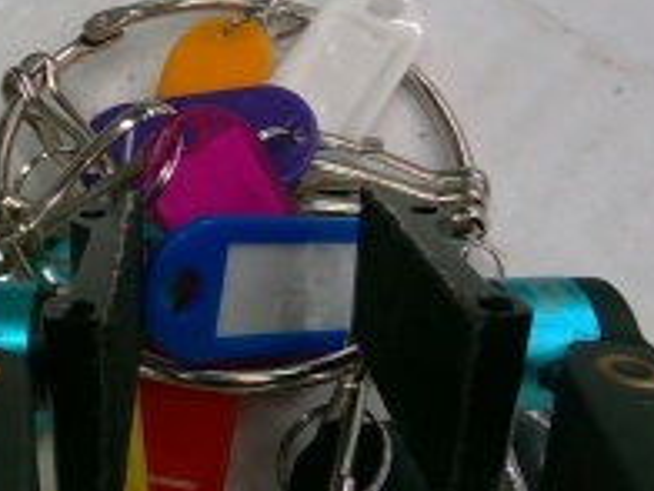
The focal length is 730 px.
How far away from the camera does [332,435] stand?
0.359 feet

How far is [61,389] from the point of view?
0.06 metres

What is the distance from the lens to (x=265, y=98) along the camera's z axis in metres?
0.12

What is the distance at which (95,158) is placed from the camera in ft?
0.32

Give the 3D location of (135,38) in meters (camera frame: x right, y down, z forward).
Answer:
(-0.041, -0.044, 0.149)

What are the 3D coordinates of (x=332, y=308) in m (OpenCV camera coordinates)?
(0.000, 0.009, 0.102)

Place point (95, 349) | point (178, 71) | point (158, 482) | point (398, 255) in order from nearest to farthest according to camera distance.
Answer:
point (95, 349) < point (398, 255) < point (158, 482) < point (178, 71)

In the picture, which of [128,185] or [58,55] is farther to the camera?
[58,55]

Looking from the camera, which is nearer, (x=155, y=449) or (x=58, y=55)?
(x=155, y=449)

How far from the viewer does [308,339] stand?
106 mm

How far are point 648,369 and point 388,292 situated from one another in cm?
2.8

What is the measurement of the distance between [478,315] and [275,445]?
5.8 centimetres

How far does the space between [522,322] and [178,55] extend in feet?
0.29

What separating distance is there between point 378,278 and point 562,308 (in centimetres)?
2.2

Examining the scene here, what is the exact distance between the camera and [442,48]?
158mm

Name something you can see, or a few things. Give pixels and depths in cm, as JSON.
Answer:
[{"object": "blue key tag", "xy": [255, 288], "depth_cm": 10.4}]

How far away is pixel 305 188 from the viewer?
12.6 cm

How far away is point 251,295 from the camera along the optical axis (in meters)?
0.10
